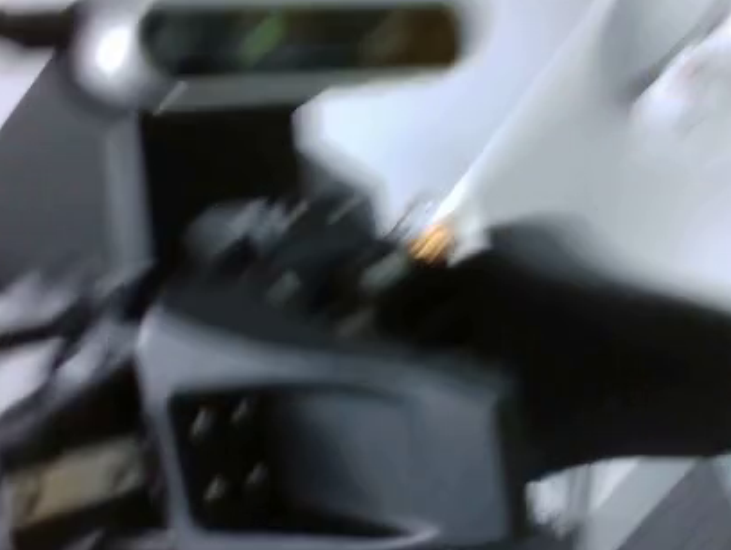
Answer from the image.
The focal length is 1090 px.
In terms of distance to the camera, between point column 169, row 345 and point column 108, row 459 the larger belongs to point column 108, row 459.
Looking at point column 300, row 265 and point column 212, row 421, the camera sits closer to point column 212, row 421.
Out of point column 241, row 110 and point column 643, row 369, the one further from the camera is point column 241, row 110.
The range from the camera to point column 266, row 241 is 23.1 centimeters.
